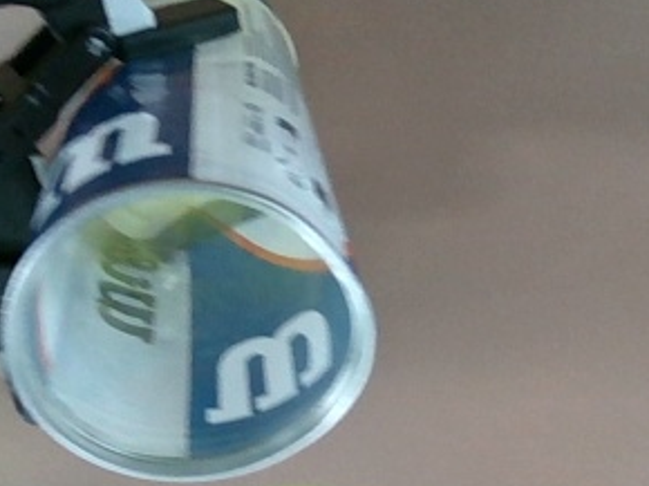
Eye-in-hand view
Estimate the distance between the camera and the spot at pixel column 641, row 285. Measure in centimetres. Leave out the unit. 40.6
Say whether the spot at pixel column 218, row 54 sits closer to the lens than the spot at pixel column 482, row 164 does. Yes.
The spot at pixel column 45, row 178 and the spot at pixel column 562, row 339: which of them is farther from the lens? spot at pixel column 562, row 339
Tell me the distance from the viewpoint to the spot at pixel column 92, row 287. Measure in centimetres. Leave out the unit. 21.3
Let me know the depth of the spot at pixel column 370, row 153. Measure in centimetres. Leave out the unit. 40.5
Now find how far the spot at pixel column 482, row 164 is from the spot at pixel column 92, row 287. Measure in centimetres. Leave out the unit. 22.7
